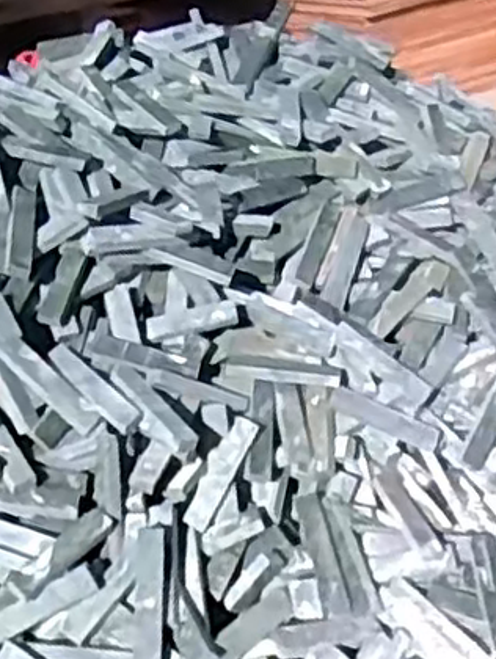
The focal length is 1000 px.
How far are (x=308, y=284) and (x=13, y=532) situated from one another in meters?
0.223

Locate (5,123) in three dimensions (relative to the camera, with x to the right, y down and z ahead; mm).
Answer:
(-141, -120, 565)

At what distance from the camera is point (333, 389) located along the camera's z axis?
550mm

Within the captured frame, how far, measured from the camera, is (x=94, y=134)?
0.562m

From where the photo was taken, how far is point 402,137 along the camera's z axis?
26.25 inches

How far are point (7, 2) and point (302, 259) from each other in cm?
64.7

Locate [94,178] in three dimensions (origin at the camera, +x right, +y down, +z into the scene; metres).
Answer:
(-0.087, -0.086, 0.554)

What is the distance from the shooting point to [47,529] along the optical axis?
48.8cm

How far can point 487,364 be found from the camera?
0.599m

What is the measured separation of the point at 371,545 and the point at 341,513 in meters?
0.023

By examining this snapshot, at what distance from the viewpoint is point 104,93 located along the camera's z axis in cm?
60.3

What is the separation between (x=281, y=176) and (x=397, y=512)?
21.2cm

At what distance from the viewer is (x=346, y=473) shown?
0.545m

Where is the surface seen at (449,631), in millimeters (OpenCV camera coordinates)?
(95, 142, 498)

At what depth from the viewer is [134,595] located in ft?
1.542

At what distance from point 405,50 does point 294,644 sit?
3.164 feet

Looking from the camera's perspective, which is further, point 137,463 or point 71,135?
point 71,135

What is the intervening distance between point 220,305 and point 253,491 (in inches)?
3.98

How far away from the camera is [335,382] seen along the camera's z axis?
0.552 meters

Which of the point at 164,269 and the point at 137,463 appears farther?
the point at 164,269
